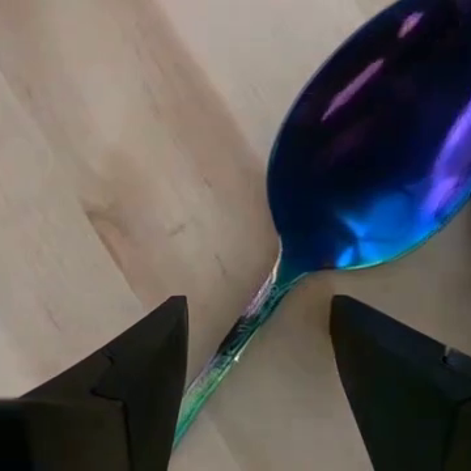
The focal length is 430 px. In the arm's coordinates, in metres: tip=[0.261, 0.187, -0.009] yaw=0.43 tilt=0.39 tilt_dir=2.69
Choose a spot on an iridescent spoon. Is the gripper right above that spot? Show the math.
Iridescent spoon: pixel (402, 115)
Where the gripper would land: (269, 306)
Error right in the picture ≈ 0.029 m
Error up in the picture ≈ 0.045 m
Picture right, in the arm's axes = (cos(yaw), sin(yaw)) = (cos(0.43), sin(0.43)) = (0.909, 0.417)
Picture up, in the arm's axes = (-sin(yaw), cos(yaw)) = (-0.417, 0.909)
Move = error right · picture right + error up · picture up = 0.029 · (0.909, 0.417) + 0.045 · (-0.417, 0.909) = (0.008, 0.053) m
New position = tip + move = (0.261, 0.187) + (0.008, 0.053) = (0.269, 0.240) m
Length of the move = √(0.008² + 0.053²) = 0.054 m
Lined up (within 0.02 m)? 0.054 ≥ 0.02, so no
